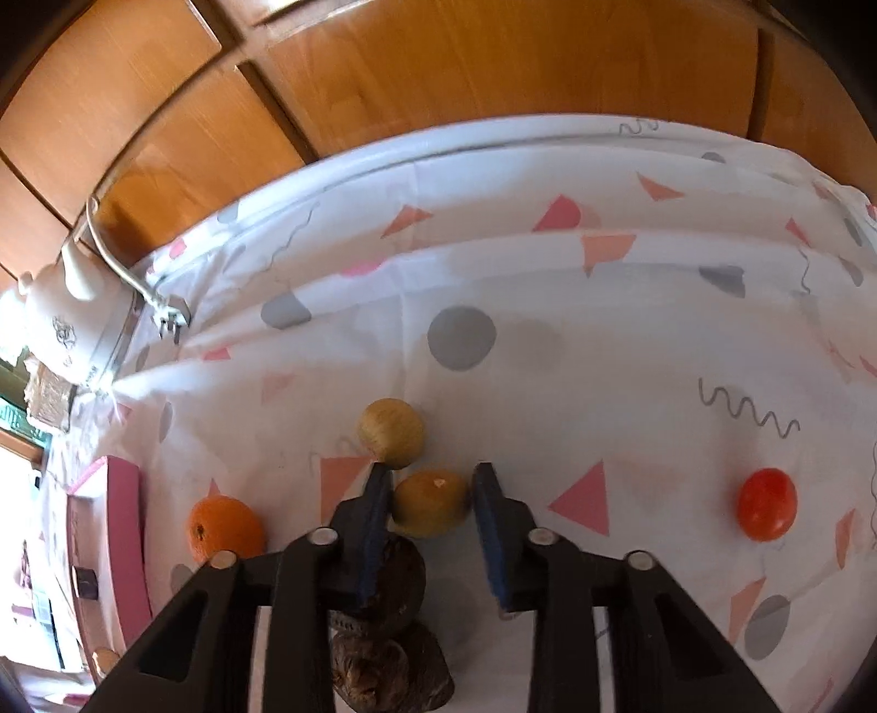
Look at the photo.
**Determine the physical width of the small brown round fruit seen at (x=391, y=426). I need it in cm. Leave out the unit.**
2.7

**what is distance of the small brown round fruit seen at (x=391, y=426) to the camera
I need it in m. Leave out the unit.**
0.121

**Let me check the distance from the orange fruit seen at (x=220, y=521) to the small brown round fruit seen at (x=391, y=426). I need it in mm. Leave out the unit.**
87

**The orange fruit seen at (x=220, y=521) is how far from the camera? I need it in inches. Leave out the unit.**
4.5

